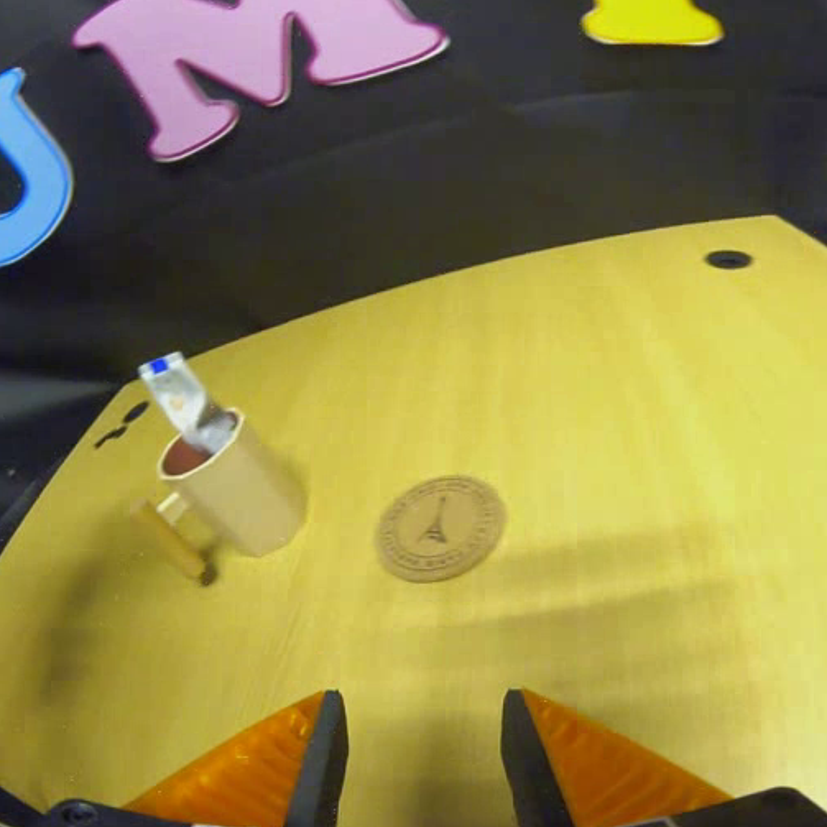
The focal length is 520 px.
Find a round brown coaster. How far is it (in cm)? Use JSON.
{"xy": [438, 526], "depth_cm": 35.3}
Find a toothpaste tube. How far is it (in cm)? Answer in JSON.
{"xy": [175, 397], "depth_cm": 35.6}
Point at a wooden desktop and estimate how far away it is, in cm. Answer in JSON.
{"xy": [689, 522], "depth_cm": 27.0}
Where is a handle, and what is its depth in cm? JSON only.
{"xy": [175, 541], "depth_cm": 38.1}
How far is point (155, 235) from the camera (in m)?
0.618
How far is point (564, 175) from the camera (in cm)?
53.8
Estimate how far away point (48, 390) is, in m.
0.801
